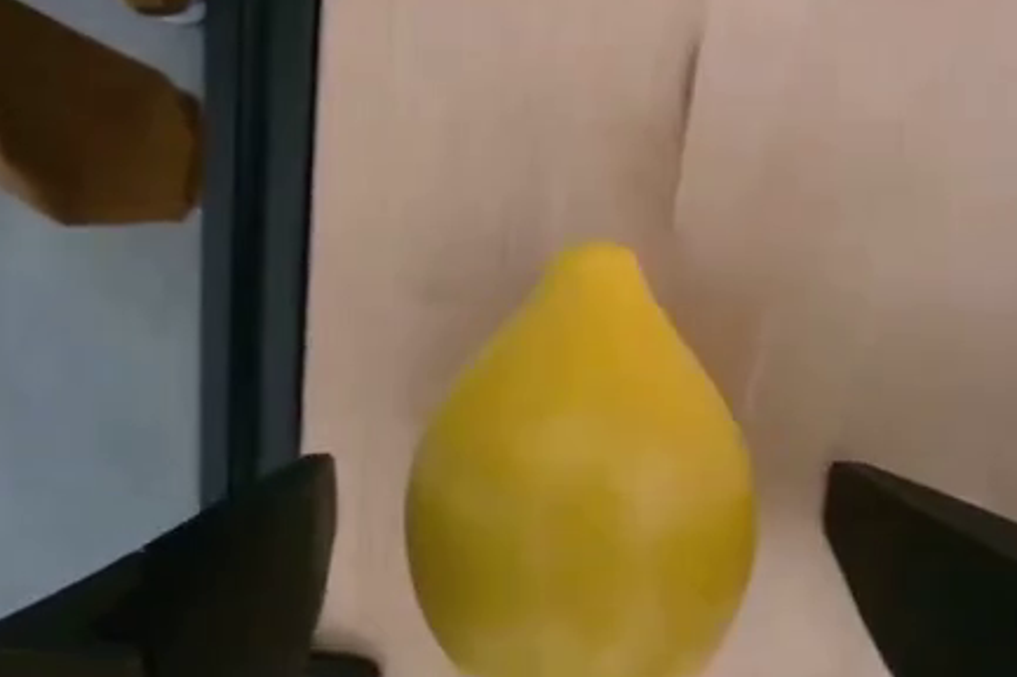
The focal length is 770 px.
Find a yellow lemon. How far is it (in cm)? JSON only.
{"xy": [578, 436], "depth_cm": 8.4}
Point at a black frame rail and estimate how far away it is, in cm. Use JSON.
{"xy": [261, 193], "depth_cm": 11.8}
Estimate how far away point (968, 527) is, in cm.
8.3
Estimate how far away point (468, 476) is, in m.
0.09
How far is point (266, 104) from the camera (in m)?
0.11
